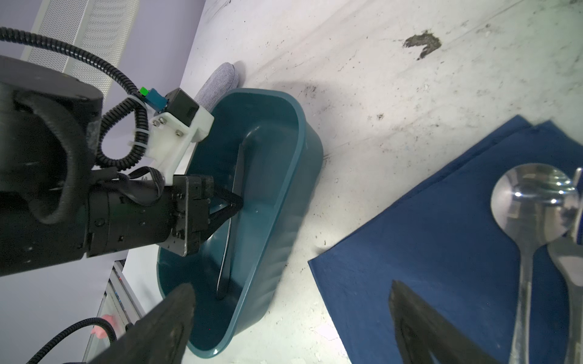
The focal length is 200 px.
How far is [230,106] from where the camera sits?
26.1cm

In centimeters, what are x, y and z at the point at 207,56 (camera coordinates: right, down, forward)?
(-17.9, -24.9, 45.5)

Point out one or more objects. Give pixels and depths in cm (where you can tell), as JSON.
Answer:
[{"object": "navy paper napkin", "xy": [425, 236], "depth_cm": 15.7}, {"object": "teal tray", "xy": [283, 195], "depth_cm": 16.5}, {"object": "fork", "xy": [570, 268]}, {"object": "spoon", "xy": [533, 201]}]

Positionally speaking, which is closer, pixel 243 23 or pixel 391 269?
pixel 391 269

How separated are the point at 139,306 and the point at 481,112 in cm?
56.9

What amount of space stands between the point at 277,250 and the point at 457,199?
149 mm

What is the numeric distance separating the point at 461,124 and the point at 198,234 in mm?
237

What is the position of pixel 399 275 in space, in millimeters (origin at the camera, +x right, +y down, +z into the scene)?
(88, 74, 161)

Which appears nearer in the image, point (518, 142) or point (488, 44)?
point (518, 142)

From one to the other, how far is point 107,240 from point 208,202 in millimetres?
74

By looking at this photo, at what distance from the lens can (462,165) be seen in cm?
15.6

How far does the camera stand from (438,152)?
0.167 metres

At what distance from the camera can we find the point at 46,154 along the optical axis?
109 mm

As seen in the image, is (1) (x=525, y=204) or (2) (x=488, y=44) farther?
(2) (x=488, y=44)

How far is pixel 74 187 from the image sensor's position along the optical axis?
12.0 centimetres

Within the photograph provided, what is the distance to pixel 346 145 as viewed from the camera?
21.5 cm

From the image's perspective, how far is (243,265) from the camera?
0.852ft

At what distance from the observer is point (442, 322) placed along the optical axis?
2.63 inches
